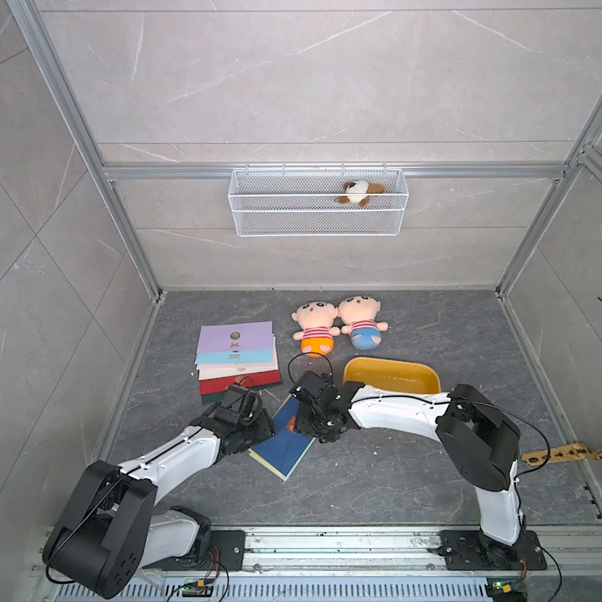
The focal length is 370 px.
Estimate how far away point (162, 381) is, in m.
1.013
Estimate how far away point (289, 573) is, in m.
0.728
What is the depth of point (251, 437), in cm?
77.9
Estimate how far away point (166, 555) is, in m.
0.574
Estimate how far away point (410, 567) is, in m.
0.740
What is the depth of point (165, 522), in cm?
57.0
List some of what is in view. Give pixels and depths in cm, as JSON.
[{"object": "metal mounting rail", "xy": [289, 554], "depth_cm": 75.9}, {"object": "purple envelope", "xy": [244, 335], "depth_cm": 110.4}, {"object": "plush doll blue pants", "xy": [359, 313], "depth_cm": 106.7}]
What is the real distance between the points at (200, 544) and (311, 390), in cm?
33.5
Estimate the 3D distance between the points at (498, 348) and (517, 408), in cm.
19.0
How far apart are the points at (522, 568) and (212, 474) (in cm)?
67.5
